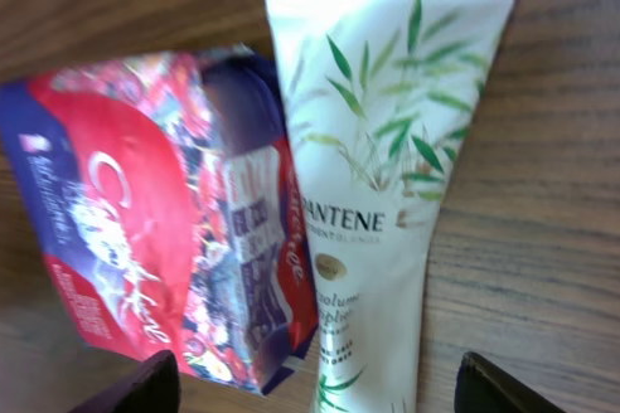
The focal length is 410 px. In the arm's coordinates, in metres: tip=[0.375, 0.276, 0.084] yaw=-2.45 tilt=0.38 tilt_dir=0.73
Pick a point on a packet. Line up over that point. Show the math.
Packet: at (144, 136)
Spot straight below the gripper: (364, 283)
Error right in the image ~ -0.071 m
Error up in the image ~ 0.042 m
Image right, in the arm's axes = (cos(yaw), sin(yaw)) = (cos(-2.45), sin(-2.45)) = (-0.770, -0.638)
Image up, in the arm's axes = (-sin(yaw), cos(yaw)) = (0.638, -0.770)
Move = error right * image right + error up * image up = -0.071 * (-0.770, -0.638) + 0.042 * (0.638, -0.770) = (0.081, 0.013) m
Target = tip + move = (0.375, 0.276) + (0.081, 0.013) = (0.456, 0.289) m
Distance to move = sqrt(0.081**2 + 0.013**2) = 0.082 m
Lined up to begin with (within 0.02 m)? 0.082 >= 0.02, so no
